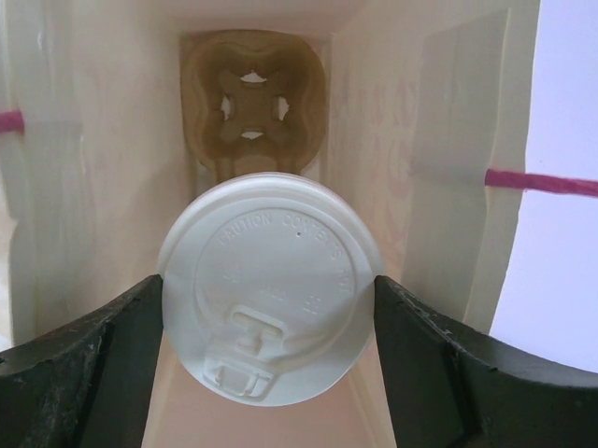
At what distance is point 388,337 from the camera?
0.416ft

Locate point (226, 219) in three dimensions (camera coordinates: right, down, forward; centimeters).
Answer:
(-2.5, -0.1, 13.6)

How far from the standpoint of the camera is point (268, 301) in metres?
0.142

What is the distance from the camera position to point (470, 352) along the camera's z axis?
80mm

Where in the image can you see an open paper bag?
(119, 140)

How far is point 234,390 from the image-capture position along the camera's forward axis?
142 millimetres

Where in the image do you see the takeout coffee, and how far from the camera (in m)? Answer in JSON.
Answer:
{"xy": [270, 253], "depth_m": 0.139}

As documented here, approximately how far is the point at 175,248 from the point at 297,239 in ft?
0.138

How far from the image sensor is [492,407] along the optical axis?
6.7 centimetres

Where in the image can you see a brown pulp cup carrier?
[254,104]

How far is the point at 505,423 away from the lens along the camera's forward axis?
64 millimetres

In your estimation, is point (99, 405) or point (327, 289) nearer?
point (99, 405)

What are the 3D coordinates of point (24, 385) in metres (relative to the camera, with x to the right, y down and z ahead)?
(-0.042, 0.025, 0.060)

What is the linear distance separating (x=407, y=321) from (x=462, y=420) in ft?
0.109

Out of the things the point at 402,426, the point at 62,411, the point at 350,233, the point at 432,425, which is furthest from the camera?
the point at 350,233

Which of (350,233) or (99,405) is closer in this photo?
(99,405)

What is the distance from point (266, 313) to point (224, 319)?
0.59 inches

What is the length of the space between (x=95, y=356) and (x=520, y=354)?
0.089 metres

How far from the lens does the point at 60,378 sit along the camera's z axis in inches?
2.73

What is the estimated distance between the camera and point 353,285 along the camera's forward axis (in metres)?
0.141
